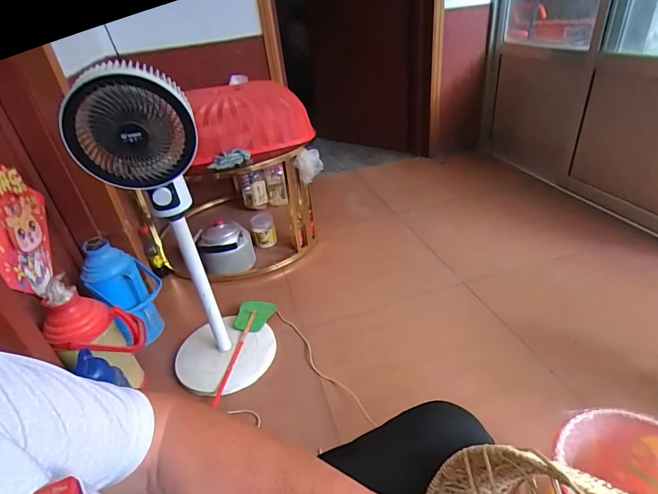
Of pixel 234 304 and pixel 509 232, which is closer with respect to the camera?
pixel 234 304

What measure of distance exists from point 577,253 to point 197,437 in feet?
5.15

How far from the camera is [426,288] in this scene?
1338 millimetres

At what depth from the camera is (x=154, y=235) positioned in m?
1.50

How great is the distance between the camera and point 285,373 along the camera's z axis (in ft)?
3.59

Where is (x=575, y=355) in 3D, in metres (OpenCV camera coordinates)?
(0.693, 0.303, 1.095)

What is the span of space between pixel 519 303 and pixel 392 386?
0.51 m

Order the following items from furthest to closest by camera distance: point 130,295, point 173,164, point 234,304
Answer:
point 234,304 > point 130,295 > point 173,164

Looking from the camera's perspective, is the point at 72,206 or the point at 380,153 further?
the point at 380,153

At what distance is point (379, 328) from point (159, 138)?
2.769ft

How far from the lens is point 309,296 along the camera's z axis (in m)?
1.39

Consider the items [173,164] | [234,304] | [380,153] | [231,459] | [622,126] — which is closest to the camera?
[231,459]

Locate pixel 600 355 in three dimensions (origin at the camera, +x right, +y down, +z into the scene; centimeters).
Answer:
(74.8, 29.9, 107.5)

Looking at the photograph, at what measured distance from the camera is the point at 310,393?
105.3cm

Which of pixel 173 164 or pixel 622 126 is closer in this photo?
pixel 173 164

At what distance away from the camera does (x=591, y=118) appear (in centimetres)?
164.1

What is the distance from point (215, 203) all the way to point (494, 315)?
130.8 cm

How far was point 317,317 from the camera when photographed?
1.30 metres

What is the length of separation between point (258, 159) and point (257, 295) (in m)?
0.48

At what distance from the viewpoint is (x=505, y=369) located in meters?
1.12

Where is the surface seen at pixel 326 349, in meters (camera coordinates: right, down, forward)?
(-0.007, 0.312, 1.188)

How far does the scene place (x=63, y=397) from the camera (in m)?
0.27

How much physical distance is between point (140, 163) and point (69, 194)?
569 mm
